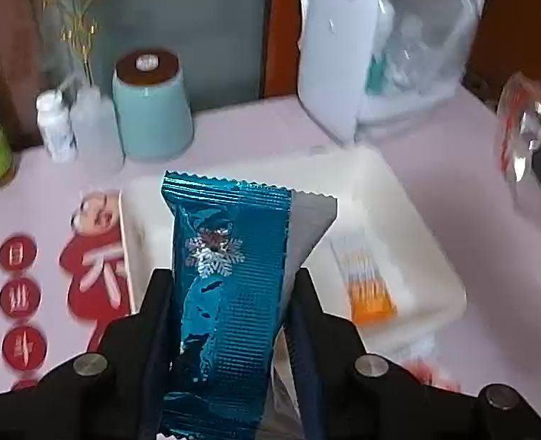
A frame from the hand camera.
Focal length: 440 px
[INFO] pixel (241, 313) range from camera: 104mm
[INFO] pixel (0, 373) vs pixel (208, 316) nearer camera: pixel (208, 316)
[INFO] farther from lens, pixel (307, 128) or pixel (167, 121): pixel (307, 128)
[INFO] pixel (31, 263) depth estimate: 475mm
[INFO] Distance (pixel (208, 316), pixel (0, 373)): 412mm
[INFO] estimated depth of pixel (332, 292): 483mm
